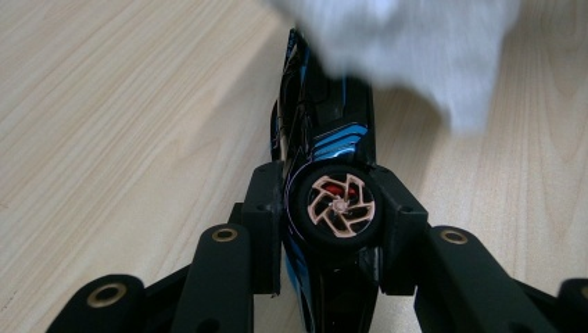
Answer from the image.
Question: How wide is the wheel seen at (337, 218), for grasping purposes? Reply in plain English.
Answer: The wheel seen at (337, 218) measures 23 millimetres across.

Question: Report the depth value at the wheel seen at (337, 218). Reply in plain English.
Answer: From the viewpoint of this photo, the wheel seen at (337, 218) is 79 millimetres away.

